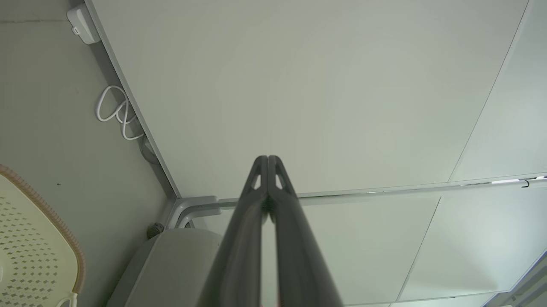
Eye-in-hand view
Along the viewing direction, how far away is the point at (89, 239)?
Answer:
55.0 cm
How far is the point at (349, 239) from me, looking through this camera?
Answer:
107.1 cm
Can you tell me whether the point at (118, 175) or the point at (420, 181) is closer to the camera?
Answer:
The point at (118, 175)
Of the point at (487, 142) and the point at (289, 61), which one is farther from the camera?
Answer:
The point at (487, 142)
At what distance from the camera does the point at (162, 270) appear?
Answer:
57.4 cm
